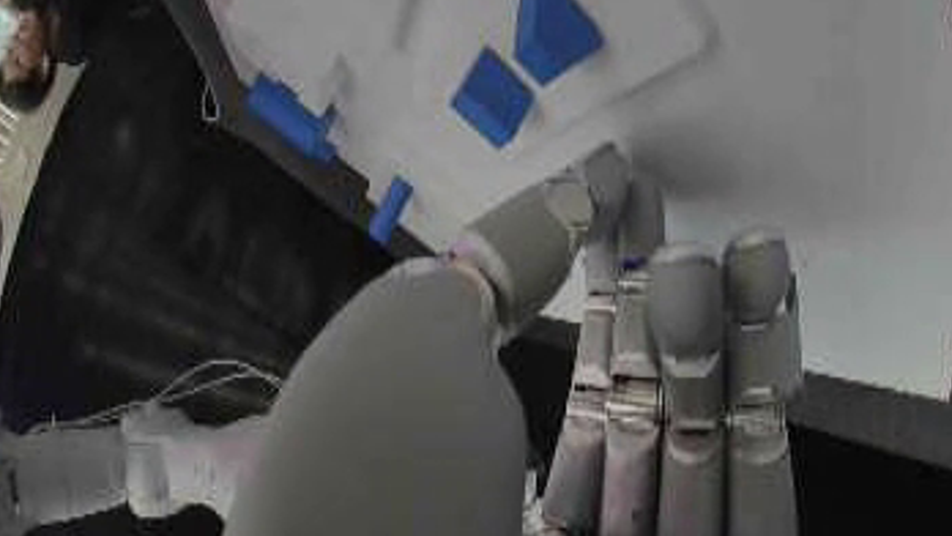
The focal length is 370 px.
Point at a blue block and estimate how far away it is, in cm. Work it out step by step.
Position in the image: (551, 34)
Endpoints: (520, 0), (576, 64)
Apparent span = √((576 - 520)² + (64 - 0)²) = 85 px
True span ≈ 1.8 cm
Depth = focal length · true span / apparent span = 370 · 1.8 / 85 = 7.8 cm
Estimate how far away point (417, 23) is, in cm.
12.1
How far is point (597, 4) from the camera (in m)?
0.074
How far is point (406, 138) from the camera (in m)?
0.208
